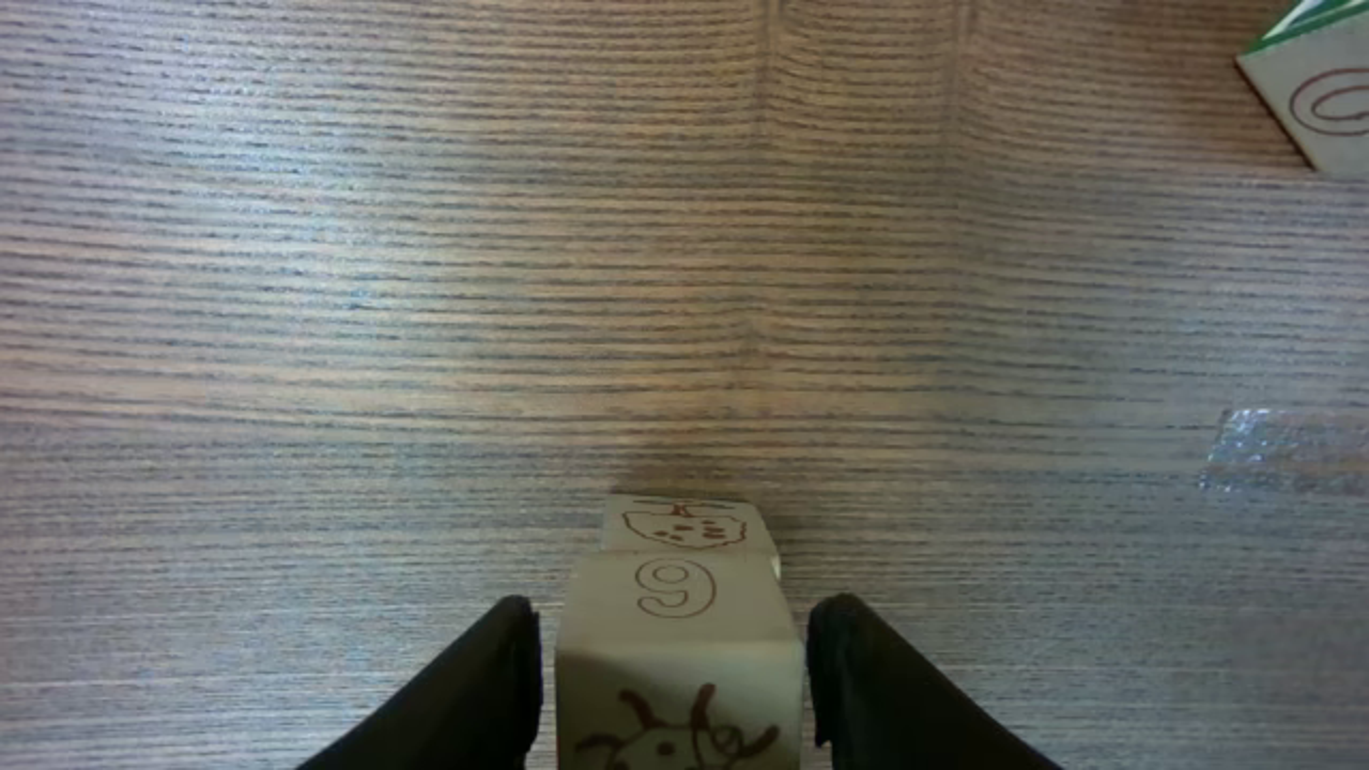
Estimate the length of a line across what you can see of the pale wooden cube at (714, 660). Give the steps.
Actual size ≈ 2.9 cm
Opposite edges: (557, 660), (803, 660)
Size in the image = 803 − 557 = 246 px
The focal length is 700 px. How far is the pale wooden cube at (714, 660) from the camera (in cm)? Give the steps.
Depth = focal length × actual size / size in the image = 700 × 2.9 / 246 = 8.3 cm
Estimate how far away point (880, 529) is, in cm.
14.6
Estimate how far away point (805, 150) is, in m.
0.13
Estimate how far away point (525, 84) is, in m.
0.13
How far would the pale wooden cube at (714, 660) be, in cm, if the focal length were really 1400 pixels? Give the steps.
Depth = focal length × actual size / size in the image = 1400 × 2.9 / 246 = 16.5 cm
